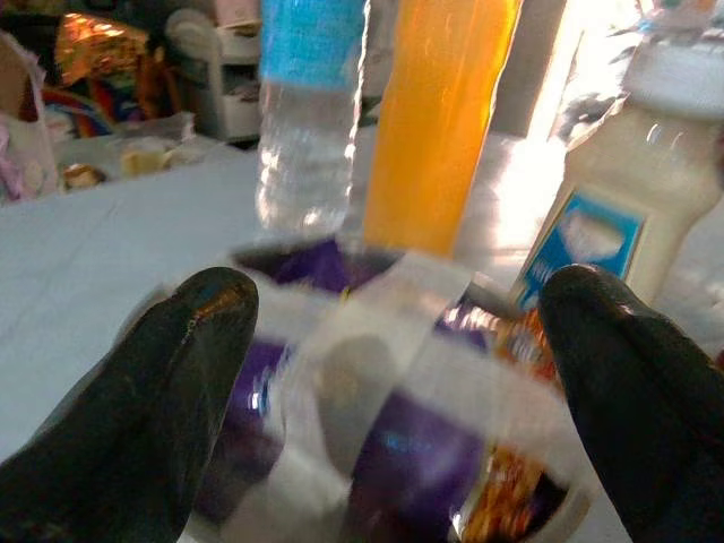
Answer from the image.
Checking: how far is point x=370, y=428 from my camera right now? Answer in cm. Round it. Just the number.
13

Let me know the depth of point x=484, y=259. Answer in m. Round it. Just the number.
0.33

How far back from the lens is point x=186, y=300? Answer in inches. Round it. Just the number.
3

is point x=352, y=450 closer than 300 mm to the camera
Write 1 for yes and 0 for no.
1

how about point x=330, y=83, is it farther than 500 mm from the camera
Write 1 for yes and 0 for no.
0

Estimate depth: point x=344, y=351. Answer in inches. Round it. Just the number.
6

